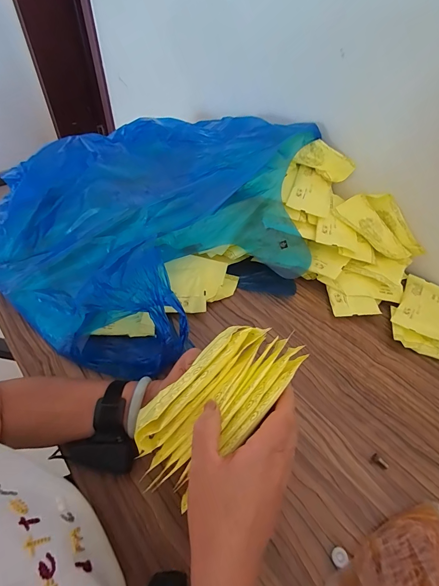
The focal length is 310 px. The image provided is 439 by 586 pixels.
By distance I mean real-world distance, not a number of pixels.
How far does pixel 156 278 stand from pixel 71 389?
0.615ft

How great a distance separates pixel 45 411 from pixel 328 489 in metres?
0.363

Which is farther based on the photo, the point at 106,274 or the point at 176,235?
the point at 176,235

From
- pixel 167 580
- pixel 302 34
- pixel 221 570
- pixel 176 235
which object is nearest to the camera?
pixel 221 570

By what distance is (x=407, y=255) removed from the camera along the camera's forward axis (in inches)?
24.97

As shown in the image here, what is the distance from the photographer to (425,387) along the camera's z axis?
0.486 meters

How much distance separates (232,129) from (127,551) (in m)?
0.755

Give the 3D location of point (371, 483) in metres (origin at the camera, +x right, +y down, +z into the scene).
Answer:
(0.192, 0.240, 0.396)

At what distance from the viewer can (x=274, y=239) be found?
1.957 feet

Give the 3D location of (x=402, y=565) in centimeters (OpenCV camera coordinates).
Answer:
(19.2, 28.4, 33.0)

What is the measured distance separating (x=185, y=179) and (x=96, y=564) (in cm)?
59.9

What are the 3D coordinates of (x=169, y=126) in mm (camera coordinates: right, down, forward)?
(-123, -409, 736)

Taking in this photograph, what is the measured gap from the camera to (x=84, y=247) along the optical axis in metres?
0.546

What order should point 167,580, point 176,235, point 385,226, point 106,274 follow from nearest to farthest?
point 167,580 < point 106,274 < point 176,235 < point 385,226

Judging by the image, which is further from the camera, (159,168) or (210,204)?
(159,168)

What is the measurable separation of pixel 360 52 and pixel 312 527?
1.416 m

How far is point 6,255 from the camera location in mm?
591

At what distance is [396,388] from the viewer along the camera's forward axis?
1.581 ft

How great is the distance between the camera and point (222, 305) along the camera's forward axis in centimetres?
58.1

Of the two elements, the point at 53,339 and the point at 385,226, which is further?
the point at 385,226

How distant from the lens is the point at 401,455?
0.421 meters

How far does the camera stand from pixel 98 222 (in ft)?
1.863

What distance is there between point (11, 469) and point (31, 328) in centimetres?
27.9
